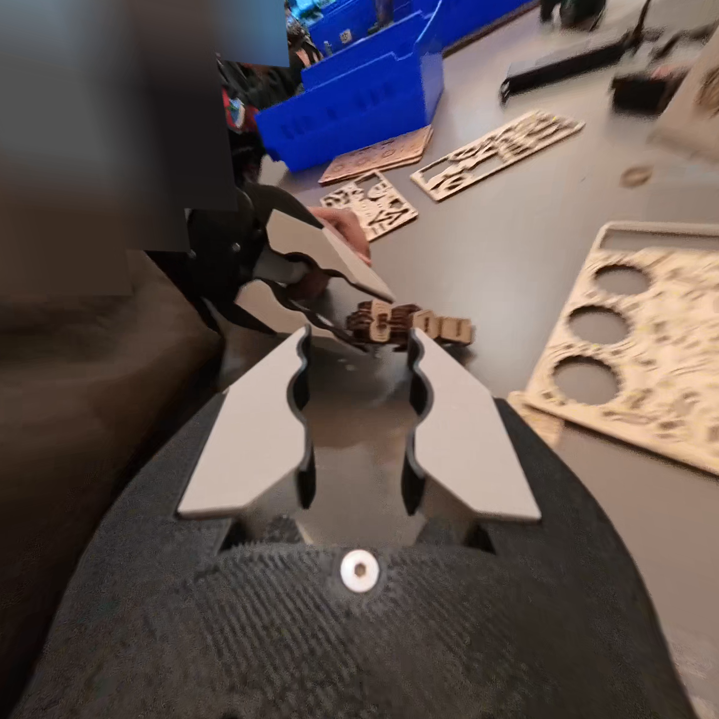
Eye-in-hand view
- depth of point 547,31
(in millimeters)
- 526 mm
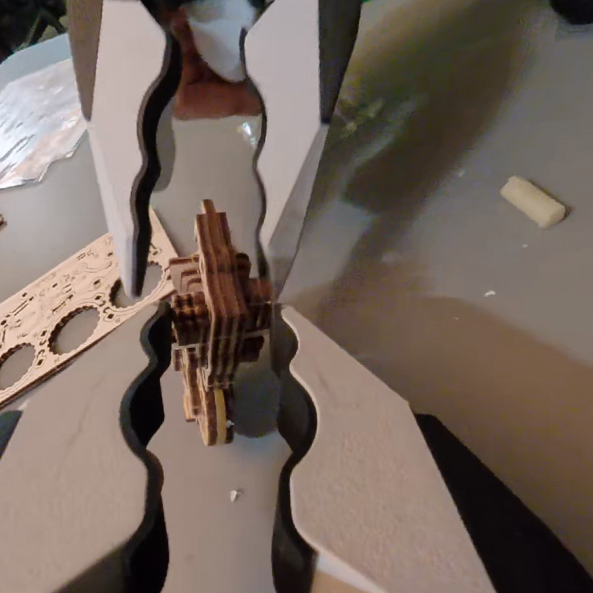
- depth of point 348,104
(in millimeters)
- 324 mm
